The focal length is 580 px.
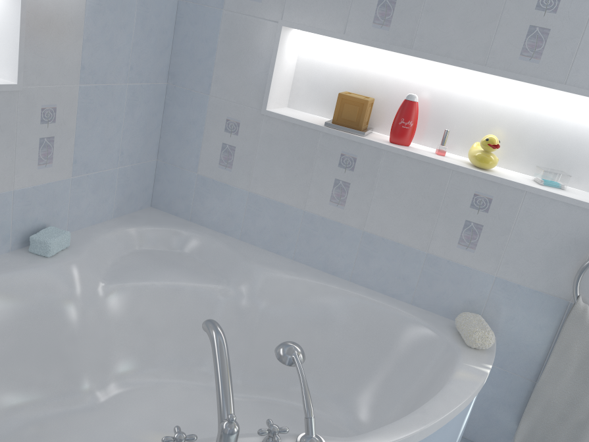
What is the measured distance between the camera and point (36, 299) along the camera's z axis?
1865 millimetres

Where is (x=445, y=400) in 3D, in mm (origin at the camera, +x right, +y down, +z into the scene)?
(433, 512, 1664)

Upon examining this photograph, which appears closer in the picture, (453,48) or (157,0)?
(453,48)

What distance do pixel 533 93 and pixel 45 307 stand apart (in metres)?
1.81

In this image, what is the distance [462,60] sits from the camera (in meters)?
1.96

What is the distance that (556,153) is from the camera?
2081 millimetres

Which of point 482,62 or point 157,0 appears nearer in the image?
point 482,62

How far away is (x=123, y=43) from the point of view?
6.99 ft

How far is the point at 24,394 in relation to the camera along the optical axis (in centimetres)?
184

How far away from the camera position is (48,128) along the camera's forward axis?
6.33 ft

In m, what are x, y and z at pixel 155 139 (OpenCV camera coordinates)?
(-0.59, -0.35, 2.50)

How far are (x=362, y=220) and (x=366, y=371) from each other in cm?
57

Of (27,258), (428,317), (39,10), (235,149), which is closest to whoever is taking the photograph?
(39,10)

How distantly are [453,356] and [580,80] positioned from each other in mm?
971

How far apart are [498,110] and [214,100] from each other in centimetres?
109

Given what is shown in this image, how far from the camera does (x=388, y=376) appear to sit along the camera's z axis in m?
2.13

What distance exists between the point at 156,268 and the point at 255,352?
1.63ft

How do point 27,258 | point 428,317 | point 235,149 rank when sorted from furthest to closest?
point 235,149, point 428,317, point 27,258

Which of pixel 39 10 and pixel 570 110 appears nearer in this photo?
pixel 39 10

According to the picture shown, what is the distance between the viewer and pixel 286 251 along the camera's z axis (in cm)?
239

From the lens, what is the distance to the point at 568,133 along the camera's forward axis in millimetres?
2050

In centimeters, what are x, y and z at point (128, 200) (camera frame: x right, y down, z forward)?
(-70, -9, 245)

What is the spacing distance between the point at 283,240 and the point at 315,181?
29 centimetres
